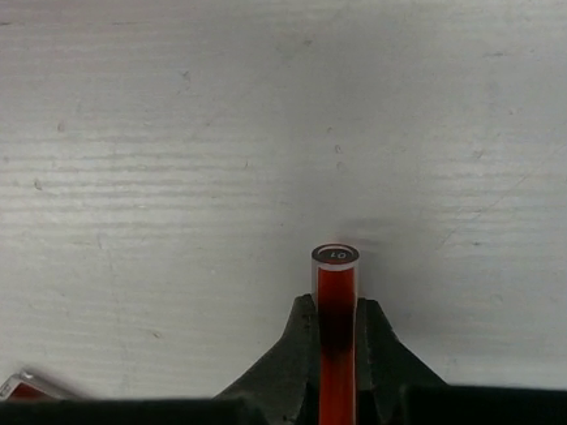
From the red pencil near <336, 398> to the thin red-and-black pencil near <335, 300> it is 28 millimeters.
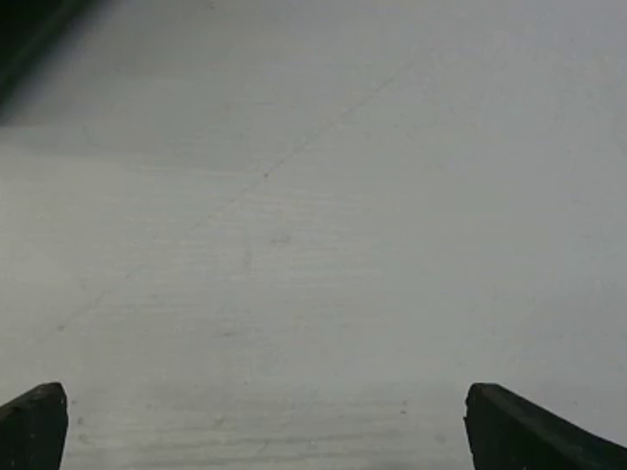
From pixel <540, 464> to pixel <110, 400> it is 122 millimeters.
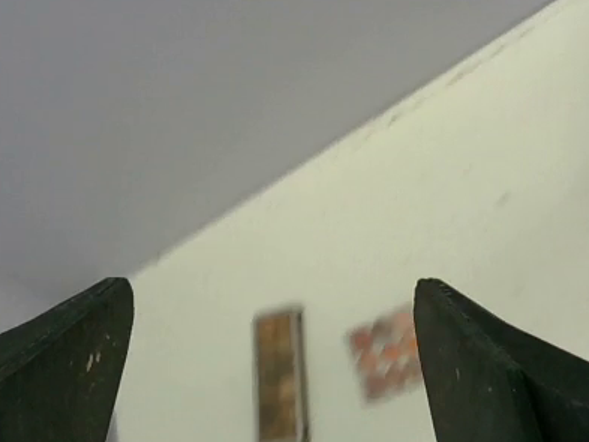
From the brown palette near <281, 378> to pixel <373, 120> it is 276 millimeters.
